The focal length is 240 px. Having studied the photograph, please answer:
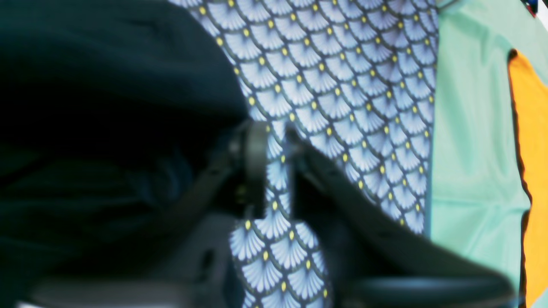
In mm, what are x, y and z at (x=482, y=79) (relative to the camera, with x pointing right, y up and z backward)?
(281, 101, -314)

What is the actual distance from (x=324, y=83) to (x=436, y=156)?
0.154 metres

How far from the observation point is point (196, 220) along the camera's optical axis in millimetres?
62

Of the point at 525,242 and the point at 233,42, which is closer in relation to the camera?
the point at 233,42

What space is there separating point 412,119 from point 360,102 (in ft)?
0.215

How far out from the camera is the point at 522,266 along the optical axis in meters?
0.296

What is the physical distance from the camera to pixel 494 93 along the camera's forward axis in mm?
320

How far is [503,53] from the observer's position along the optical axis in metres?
0.344

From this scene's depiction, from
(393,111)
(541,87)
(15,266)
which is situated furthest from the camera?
(541,87)

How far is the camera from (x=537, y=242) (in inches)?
12.42

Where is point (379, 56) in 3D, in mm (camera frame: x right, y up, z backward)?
(111, 103, -247)

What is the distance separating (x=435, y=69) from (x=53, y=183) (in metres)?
0.363

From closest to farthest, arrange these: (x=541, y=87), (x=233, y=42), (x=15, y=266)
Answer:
(x=15, y=266), (x=233, y=42), (x=541, y=87)

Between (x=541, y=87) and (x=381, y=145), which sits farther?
(x=541, y=87)

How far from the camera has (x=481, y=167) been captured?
28.7 centimetres

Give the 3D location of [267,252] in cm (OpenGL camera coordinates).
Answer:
(-0.5, -7.8, -18.6)

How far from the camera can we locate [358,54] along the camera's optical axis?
240 millimetres

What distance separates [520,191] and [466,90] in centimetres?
15.9

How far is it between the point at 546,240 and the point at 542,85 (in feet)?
0.814

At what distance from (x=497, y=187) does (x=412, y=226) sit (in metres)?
0.159

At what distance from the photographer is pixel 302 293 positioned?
0.191 meters

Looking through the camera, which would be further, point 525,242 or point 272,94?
point 525,242

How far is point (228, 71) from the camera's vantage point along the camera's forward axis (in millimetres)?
133
